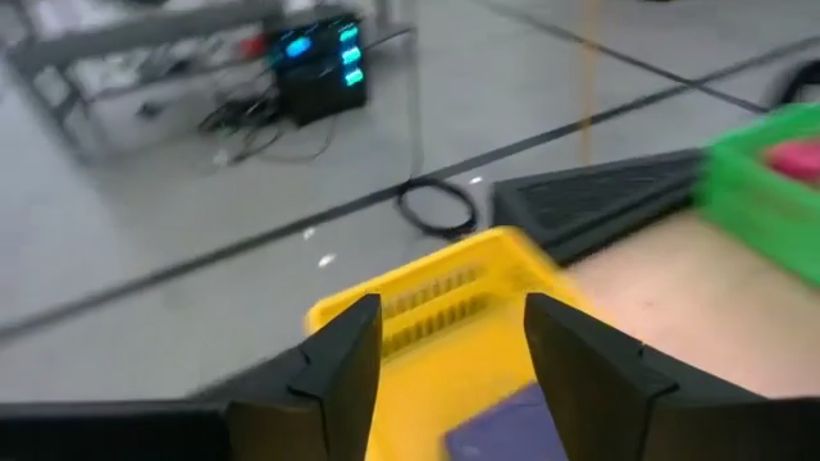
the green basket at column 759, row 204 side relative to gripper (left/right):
Right
